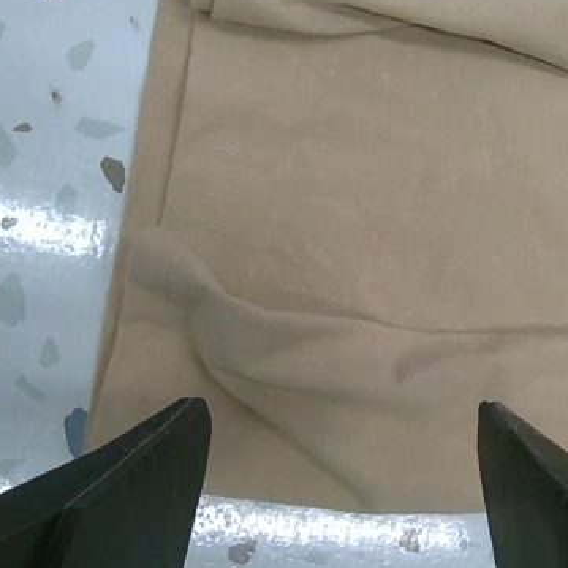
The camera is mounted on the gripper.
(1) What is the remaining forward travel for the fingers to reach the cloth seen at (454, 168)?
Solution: 132mm
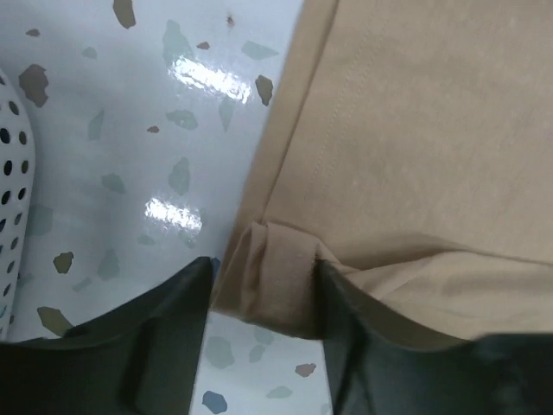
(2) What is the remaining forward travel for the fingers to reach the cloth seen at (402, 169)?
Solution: 37mm
